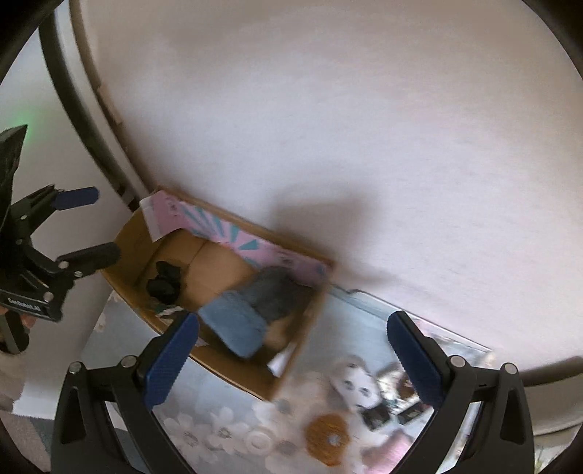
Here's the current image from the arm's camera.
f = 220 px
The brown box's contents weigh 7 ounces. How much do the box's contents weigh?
7 ounces
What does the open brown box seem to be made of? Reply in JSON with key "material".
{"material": "cardboard"}
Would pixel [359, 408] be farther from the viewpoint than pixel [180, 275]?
nope
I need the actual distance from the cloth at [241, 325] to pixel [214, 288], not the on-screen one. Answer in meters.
0.113
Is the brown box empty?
No, there are items inside the box.
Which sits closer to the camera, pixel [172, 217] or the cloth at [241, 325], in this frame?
cloth at [241, 325]
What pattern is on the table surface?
It has a pattern of pale flowers on grey.
